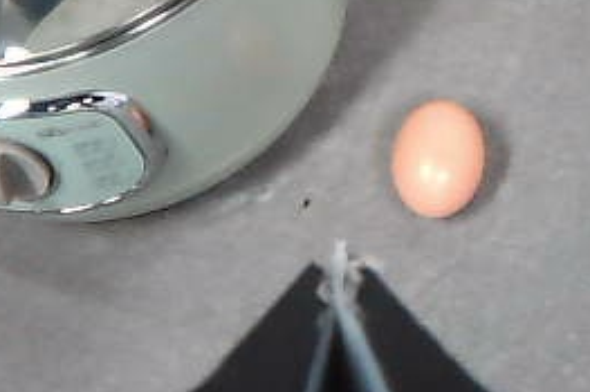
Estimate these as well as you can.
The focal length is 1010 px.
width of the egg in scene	4.0 cm
